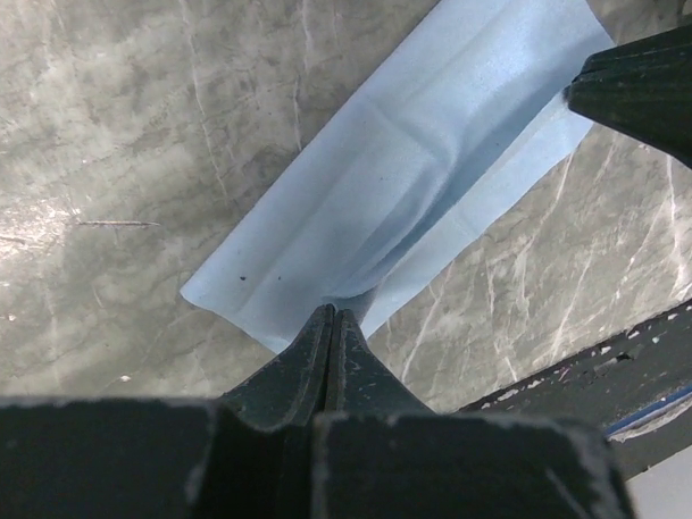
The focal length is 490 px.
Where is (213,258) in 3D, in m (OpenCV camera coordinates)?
(-0.038, 0.000, 0.141)

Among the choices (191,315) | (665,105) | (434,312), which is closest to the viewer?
(665,105)

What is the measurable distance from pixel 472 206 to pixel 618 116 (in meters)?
0.05

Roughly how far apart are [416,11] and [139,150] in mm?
80

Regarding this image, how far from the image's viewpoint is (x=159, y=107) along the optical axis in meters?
0.12

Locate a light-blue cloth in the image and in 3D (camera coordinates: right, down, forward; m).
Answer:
(410,177), at (0.020, -0.025, 0.148)

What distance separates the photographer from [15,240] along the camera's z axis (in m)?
0.12

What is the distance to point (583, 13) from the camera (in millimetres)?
141

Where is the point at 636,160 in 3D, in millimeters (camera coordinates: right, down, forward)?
(107, -36, 177)

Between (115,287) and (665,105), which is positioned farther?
(115,287)

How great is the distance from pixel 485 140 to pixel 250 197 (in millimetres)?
73

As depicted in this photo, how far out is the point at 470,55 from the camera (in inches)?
5.38

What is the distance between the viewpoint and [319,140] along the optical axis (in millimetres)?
135

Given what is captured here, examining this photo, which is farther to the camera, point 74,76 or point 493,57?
point 493,57

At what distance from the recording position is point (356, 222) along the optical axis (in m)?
0.15

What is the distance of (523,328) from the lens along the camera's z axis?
199mm

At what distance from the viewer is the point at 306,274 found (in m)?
0.15

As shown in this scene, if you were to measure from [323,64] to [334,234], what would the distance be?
0.05 metres
